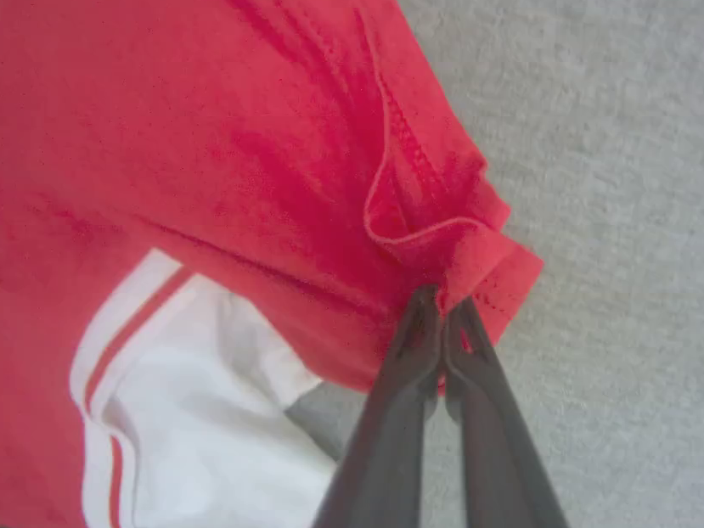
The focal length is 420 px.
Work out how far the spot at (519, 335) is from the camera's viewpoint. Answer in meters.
Approximately 0.127 meters.

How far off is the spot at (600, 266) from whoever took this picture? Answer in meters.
Approximately 0.118 meters.

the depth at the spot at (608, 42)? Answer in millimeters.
Approximately 103 millimeters.

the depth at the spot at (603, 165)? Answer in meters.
Approximately 0.110 meters.

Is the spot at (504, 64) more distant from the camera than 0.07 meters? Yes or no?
Yes.

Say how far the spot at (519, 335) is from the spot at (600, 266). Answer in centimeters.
Approximately 3.3 centimeters.

